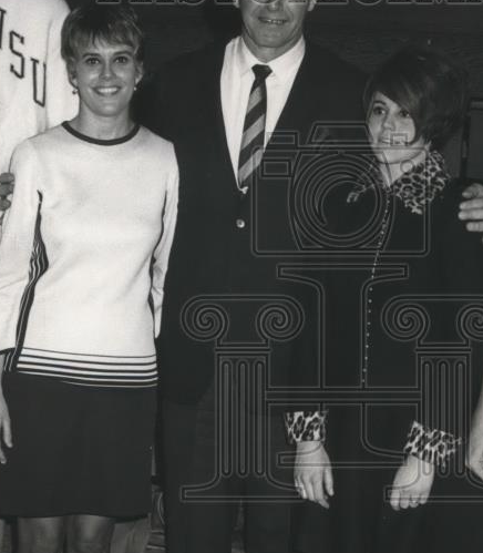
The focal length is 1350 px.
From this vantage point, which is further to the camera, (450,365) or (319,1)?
(319,1)

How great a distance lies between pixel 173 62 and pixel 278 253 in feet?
1.53

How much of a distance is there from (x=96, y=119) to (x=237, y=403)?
25.1 inches

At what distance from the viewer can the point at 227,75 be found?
277cm

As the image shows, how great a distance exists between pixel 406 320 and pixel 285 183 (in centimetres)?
38

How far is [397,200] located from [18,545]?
3.44 ft

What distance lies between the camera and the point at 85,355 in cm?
268

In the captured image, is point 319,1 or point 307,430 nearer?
point 307,430

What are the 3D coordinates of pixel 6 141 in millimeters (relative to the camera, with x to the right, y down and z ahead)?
(-484, -278, 2801)

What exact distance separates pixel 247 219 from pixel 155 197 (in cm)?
19

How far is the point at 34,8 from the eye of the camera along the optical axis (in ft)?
9.21

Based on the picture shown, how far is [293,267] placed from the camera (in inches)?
106

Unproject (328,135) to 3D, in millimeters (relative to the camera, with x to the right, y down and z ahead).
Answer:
(172, -278, 2677)

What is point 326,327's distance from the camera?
2.66 m

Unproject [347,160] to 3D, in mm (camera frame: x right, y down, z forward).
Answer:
(207, -227, 2649)

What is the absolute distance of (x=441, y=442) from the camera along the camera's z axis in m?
2.57

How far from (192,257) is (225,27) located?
84 cm

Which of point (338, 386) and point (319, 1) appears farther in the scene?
point (319, 1)

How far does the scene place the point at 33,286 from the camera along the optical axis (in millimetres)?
2693

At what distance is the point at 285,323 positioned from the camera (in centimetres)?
271

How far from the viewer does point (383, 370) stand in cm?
261
